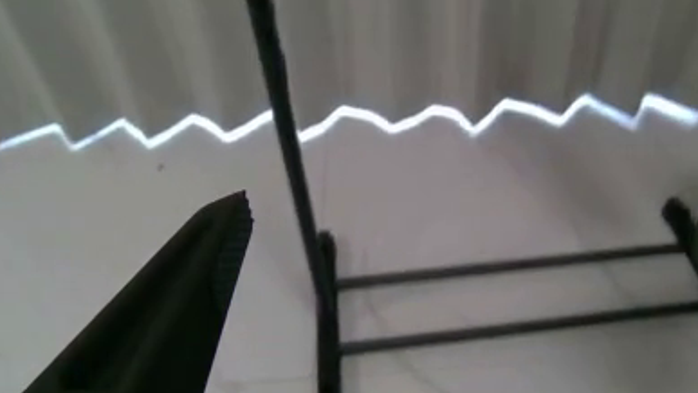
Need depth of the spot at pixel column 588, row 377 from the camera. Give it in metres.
0.89 m
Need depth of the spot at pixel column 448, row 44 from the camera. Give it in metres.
1.34 m
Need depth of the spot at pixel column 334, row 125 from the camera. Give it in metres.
1.45 m
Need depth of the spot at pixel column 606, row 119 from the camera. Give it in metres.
1.40 m
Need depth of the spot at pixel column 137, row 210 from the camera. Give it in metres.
1.28 m
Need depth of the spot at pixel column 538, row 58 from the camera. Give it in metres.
1.36 m
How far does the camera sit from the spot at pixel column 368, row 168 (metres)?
1.33 m
